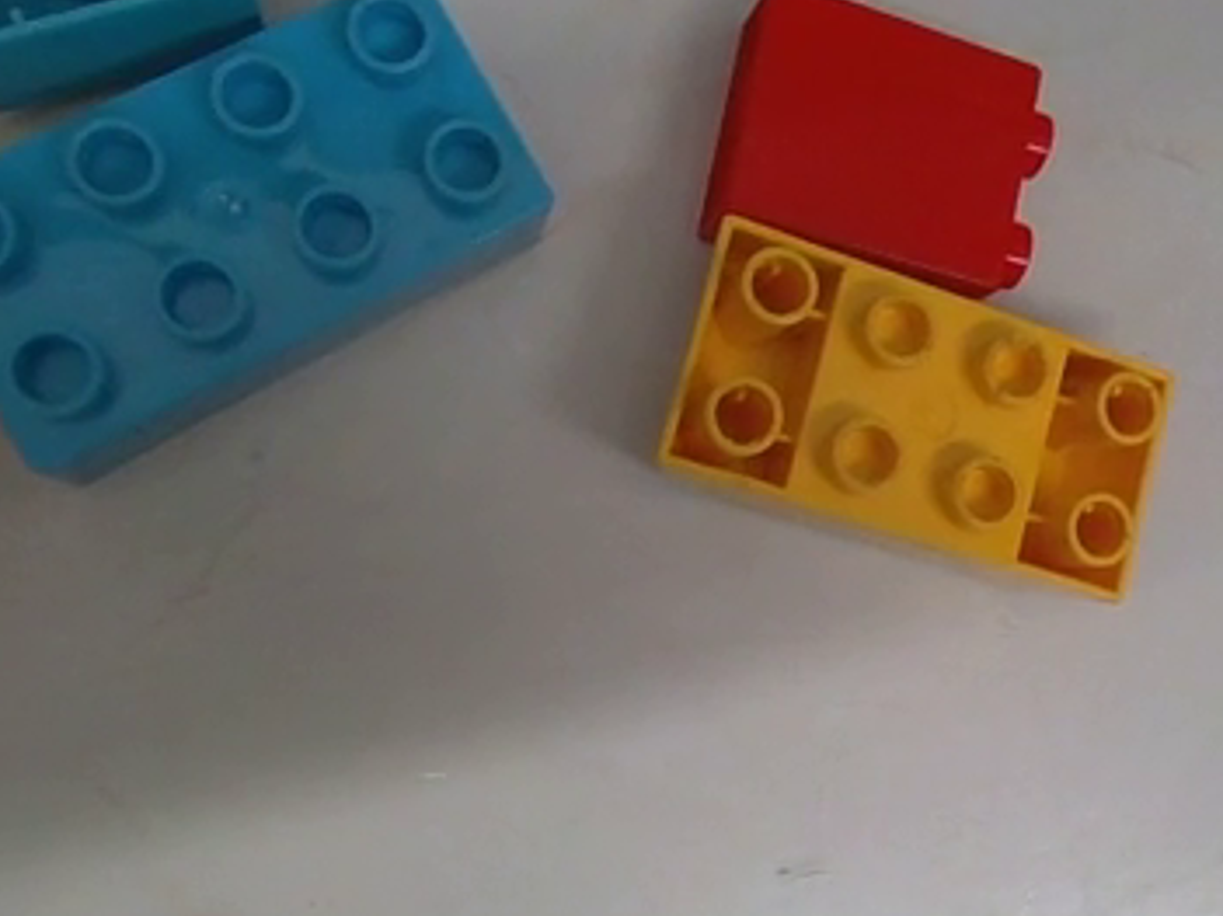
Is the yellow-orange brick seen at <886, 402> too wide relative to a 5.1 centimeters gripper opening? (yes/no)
no
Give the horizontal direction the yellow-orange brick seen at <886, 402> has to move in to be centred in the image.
left
